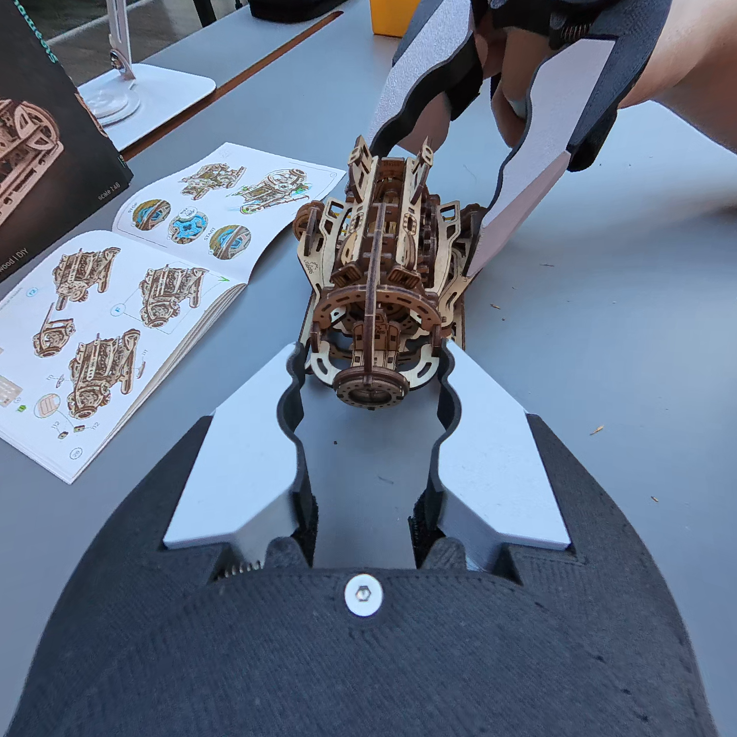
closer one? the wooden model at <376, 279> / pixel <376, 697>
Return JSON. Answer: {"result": "pixel <376, 697>"}
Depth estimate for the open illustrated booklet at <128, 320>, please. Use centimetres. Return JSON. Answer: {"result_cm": 21.3}
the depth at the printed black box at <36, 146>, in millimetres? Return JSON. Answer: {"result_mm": 238}
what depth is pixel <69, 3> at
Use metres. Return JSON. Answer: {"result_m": 2.894}
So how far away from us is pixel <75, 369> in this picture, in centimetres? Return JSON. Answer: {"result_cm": 20.1}
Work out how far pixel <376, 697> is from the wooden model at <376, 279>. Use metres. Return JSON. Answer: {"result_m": 0.107}
